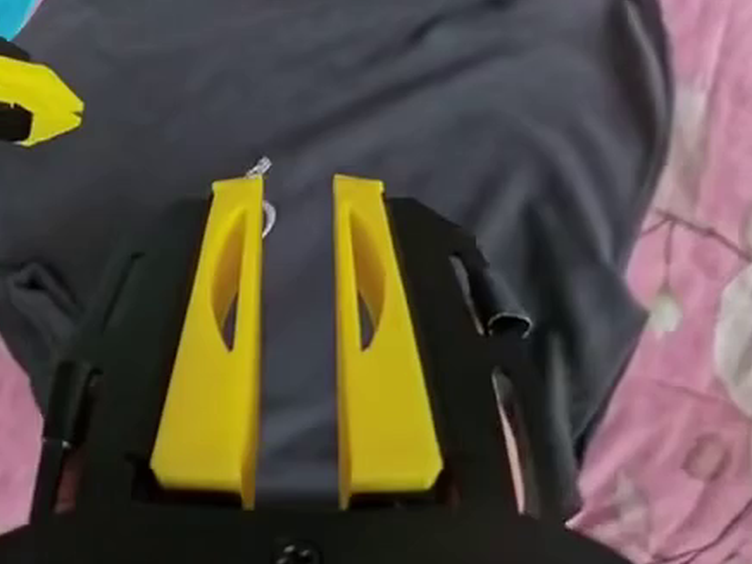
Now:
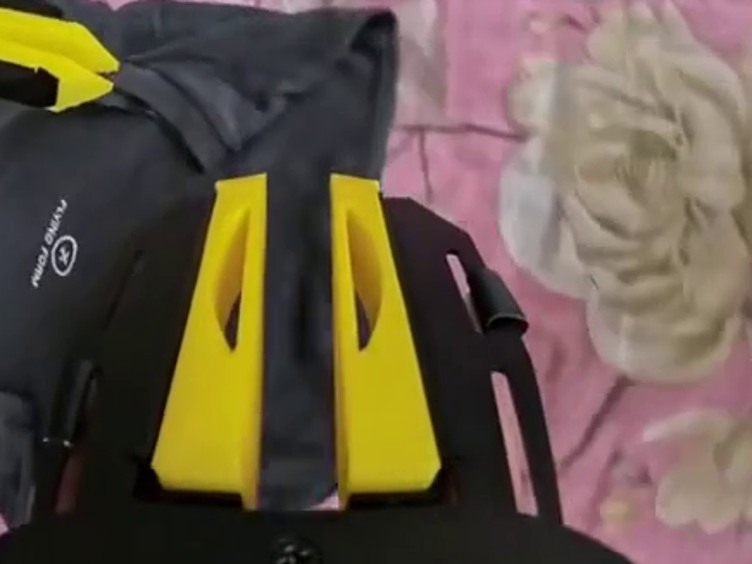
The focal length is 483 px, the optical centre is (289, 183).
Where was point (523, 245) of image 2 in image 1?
[726, 357]
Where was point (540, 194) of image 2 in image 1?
[749, 314]
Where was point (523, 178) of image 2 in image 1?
[740, 295]
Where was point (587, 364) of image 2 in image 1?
[741, 474]
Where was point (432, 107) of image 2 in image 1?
[684, 201]
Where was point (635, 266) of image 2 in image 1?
out of view
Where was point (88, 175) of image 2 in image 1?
[300, 136]
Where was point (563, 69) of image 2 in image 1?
out of view
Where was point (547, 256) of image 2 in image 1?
[740, 372]
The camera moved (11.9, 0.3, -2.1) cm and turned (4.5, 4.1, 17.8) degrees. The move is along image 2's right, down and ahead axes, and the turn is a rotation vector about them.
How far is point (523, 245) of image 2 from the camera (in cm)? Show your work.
In image 1: (726, 357)
Lens distortion: too large to triangulate
Depth ~ 20.7 cm
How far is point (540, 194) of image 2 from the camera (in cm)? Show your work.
In image 1: (749, 314)
Lens distortion: too large to triangulate
Depth ~ 21.1 cm
